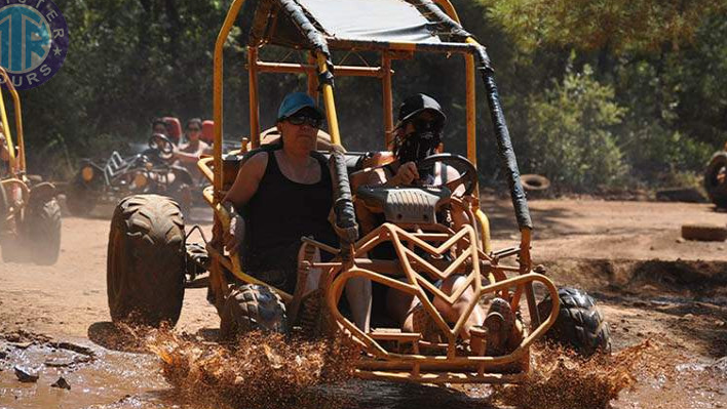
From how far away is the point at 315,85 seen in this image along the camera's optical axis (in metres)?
8.77

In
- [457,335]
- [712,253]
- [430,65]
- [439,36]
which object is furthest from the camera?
[430,65]

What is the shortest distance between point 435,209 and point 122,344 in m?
2.14

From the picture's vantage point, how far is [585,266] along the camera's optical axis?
488 inches

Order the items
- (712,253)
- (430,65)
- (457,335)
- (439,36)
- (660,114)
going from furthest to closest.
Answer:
1. (660,114)
2. (430,65)
3. (712,253)
4. (439,36)
5. (457,335)

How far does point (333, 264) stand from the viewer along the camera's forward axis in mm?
6218

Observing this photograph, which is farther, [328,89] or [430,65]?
[430,65]

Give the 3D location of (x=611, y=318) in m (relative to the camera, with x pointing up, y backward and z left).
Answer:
(-0.84, -9.56, -1.82)

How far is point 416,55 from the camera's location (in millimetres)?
21630

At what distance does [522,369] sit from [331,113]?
1595mm

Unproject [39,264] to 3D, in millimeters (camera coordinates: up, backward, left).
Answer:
(-553, -11881, 2958)

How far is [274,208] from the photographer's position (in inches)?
286

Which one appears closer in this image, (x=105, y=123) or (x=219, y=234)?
(x=219, y=234)

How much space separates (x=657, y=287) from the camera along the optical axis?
39.5ft

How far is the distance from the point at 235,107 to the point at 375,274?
16998 millimetres

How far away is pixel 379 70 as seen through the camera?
8.68m

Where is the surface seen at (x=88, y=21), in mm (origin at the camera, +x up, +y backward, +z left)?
(3378, -23928, 5049)

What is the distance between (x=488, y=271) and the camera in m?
6.68

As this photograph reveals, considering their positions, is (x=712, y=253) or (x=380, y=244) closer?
(x=380, y=244)

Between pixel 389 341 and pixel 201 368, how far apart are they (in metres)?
0.92

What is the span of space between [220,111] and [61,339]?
5.33 feet

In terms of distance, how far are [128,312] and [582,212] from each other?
13.2m

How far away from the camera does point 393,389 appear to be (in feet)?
22.9
